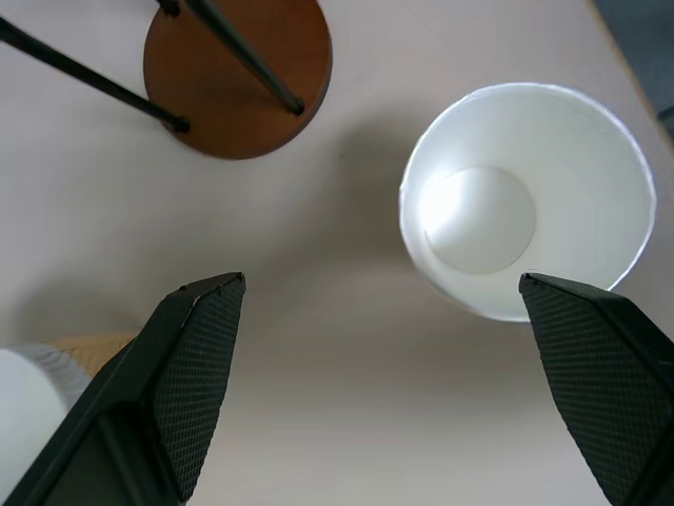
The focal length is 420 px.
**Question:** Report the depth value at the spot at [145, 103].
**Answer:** It's about 19.4 cm away.

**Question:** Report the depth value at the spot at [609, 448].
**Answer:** It's about 7.1 cm away.

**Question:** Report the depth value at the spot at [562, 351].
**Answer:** It's about 8.6 cm away.

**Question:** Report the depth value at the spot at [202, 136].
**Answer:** It's about 23.0 cm away.

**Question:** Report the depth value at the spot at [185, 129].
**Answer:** It's about 22.8 cm away.

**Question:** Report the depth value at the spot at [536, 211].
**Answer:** It's about 20.8 cm away.

